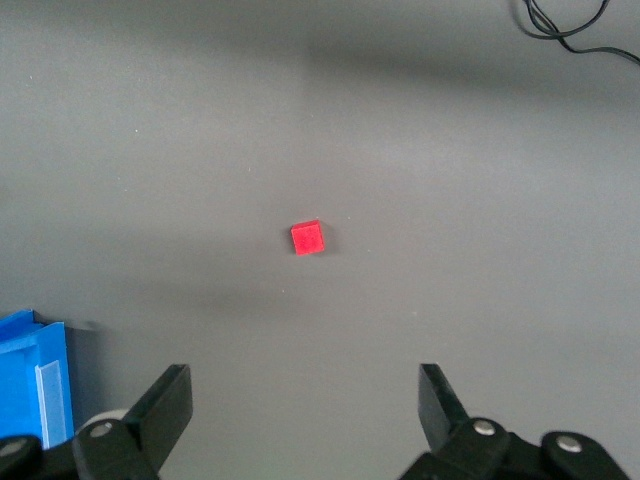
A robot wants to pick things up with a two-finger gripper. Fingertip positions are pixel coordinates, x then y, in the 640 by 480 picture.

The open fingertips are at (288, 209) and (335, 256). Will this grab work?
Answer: Yes

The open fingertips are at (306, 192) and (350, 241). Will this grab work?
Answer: No

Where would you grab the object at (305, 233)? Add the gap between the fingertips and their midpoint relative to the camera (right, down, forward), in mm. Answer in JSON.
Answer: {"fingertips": [[288, 241], [329, 232]], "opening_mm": 58, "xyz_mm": [-18, -6, 528]}

